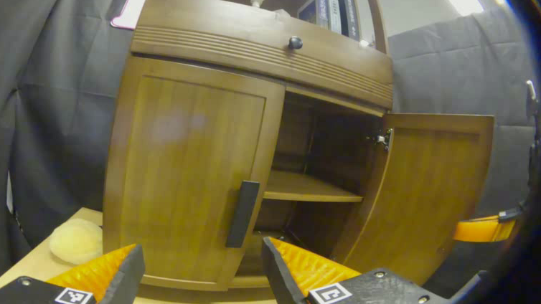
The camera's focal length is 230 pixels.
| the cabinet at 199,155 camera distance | 38.5 centimeters |
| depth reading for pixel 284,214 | 90.6 centimeters |
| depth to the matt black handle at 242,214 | 39.3 centimeters |
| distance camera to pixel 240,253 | 44.6 centimeters |
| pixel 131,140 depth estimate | 33.7 centimeters |
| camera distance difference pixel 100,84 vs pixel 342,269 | 58.0 centimeters |
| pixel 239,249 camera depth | 44.3 centimeters |
